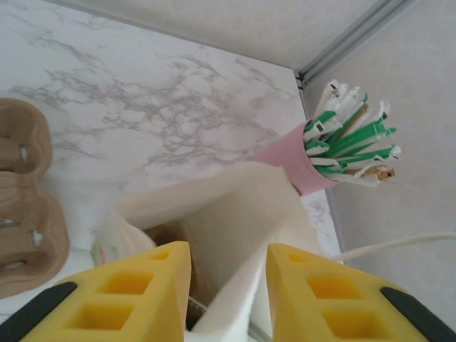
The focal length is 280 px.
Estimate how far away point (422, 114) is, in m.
0.51
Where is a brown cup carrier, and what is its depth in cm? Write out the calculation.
Position in the image: (21, 206)
Edges: (34, 107), (34, 288)
Size in pixels = 288 - 107 = 181 px
Actual size ≈ 20.3 cm
Depth = focal length × actual size / size in pixels = 280 × 20.3 / 181 = 31.4 cm
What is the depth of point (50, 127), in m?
0.38
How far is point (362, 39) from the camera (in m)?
0.61
